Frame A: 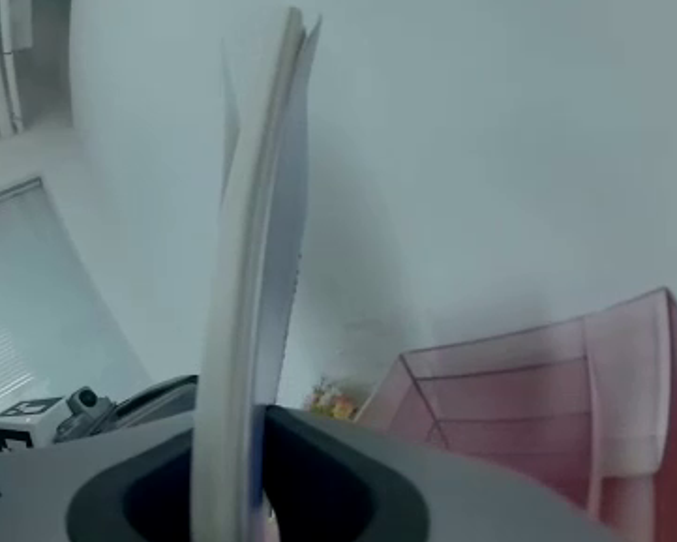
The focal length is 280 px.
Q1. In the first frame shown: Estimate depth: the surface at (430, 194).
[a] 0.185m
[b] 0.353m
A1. [b]

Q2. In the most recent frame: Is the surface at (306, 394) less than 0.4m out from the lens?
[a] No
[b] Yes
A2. [a]

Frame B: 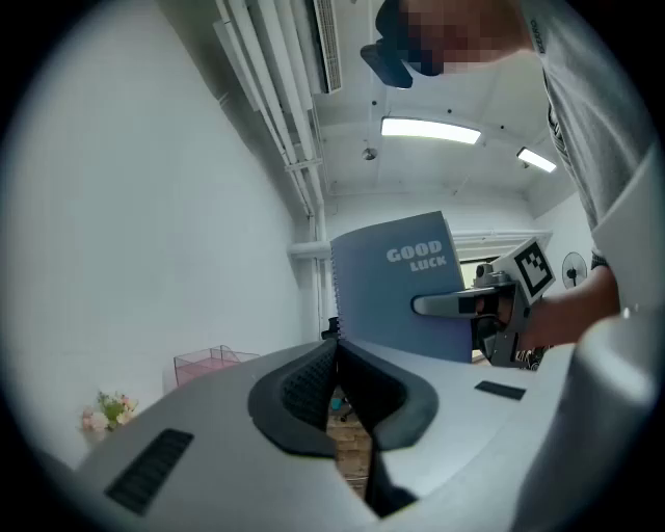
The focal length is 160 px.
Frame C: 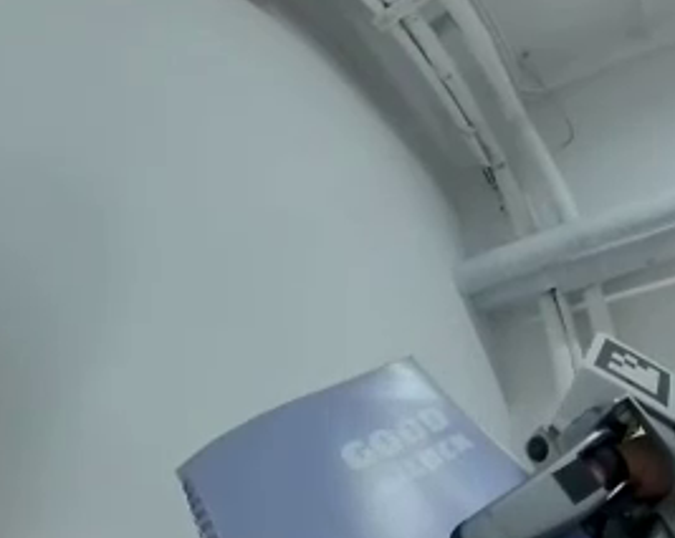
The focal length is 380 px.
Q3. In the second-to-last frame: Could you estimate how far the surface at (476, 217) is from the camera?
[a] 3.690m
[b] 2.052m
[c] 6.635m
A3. [b]

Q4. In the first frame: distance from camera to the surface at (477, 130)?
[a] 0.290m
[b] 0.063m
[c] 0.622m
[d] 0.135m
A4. [a]

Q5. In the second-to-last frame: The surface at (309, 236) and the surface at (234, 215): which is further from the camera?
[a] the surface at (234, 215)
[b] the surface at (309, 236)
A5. [b]

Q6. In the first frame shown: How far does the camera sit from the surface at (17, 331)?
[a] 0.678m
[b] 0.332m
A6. [a]

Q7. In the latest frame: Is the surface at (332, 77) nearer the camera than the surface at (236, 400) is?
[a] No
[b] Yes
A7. [a]

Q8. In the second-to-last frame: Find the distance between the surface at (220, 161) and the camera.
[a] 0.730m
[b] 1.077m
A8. [a]

